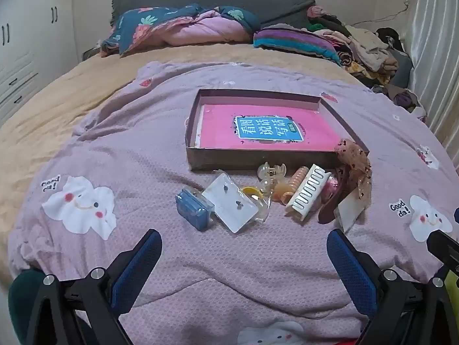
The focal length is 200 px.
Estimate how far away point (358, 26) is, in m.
1.533
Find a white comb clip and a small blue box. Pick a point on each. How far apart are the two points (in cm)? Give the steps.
White comb clip: at (311, 187), depth ≈ 24.0 cm
Small blue box: at (193, 206), depth ≈ 21.6 cm
Gap in the image plane ≈ 14.1 cm
Depth gap = 24.0 - 21.6 = 2.4 cm
Total distance = √(gap in the image plane² + depth gap²) = √(14.1² + 2.4²) = 14.3 cm
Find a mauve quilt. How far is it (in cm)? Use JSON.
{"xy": [253, 298], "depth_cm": 17.0}
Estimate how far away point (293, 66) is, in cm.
81.9
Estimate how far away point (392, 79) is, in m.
1.372
